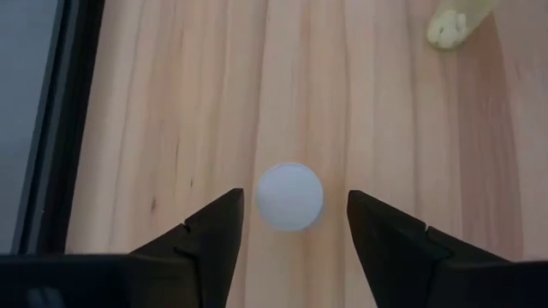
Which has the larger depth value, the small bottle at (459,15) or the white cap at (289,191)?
small bottle
